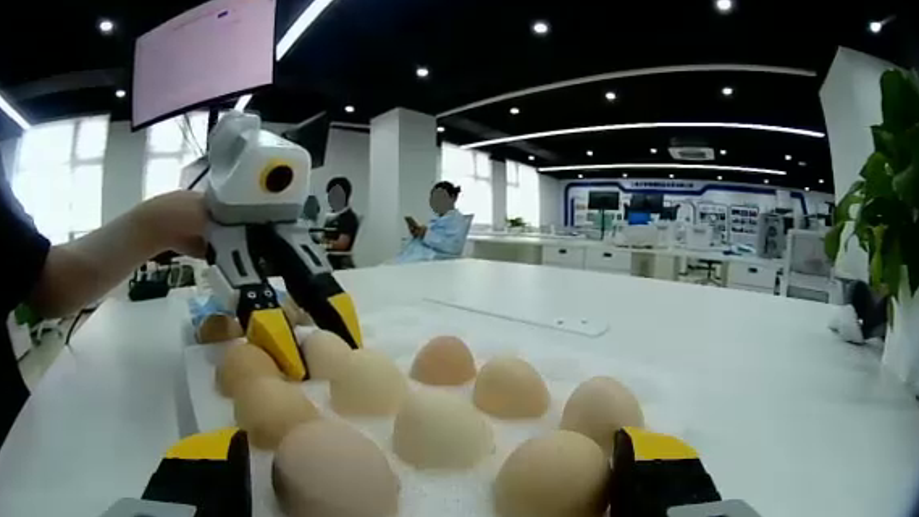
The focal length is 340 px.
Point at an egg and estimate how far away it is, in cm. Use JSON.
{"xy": [444, 362], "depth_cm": 20.4}
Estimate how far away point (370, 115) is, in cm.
478.3
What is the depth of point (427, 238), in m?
2.446
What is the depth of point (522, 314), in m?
0.480
